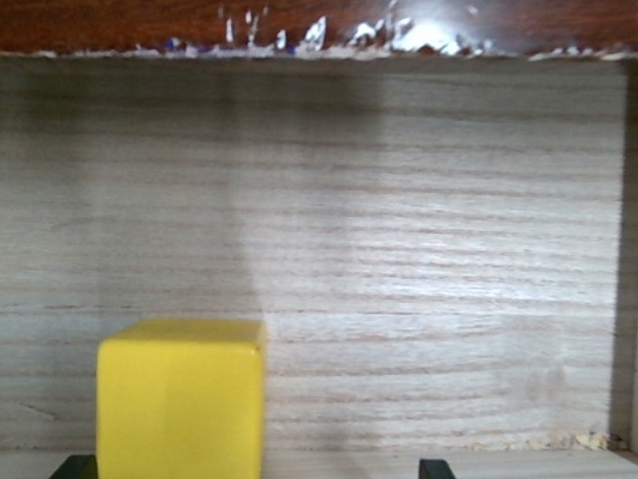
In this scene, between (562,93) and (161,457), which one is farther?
(562,93)

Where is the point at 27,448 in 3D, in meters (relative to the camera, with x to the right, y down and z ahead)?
(-0.115, 0.082, 0.204)

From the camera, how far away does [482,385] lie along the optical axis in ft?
0.71

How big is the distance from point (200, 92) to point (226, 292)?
0.08 m

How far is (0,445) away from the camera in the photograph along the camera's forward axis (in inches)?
8.00

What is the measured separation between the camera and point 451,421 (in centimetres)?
21.5

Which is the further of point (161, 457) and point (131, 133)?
point (131, 133)

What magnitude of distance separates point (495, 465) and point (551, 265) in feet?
0.27

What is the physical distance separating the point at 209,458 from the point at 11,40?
0.12 meters

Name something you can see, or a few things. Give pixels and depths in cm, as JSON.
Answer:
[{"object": "pale floor", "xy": [437, 285], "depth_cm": 21.5}, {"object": "yellow block", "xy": [180, 409], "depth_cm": 15.9}]

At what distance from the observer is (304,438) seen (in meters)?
0.21

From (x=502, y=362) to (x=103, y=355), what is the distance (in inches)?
5.90

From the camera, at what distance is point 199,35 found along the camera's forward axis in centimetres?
12.2

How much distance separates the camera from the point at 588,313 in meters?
0.22

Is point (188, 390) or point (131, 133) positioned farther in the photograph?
point (131, 133)

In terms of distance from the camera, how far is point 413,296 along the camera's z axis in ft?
0.70

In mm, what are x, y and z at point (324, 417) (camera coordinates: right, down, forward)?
(2, 71, 212)

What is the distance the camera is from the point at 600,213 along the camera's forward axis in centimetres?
22.0
